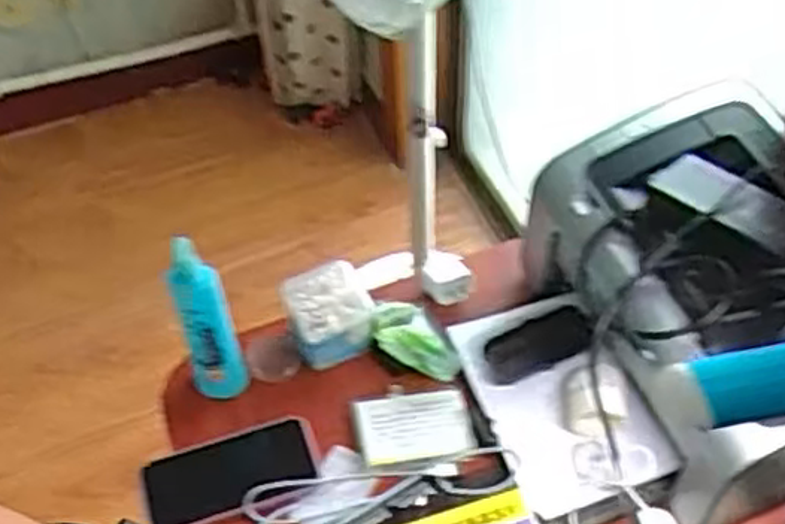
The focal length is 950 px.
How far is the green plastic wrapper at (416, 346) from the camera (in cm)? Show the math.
Endpoints: (371, 328), (461, 365)
True size ≈ 9.3 cm
Apparent size = √((461 - 371)² + (365 - 328)²) = 97 px
Distance = focal length · true size / apparent size = 950 · 9.3 / 97 = 91.1 cm
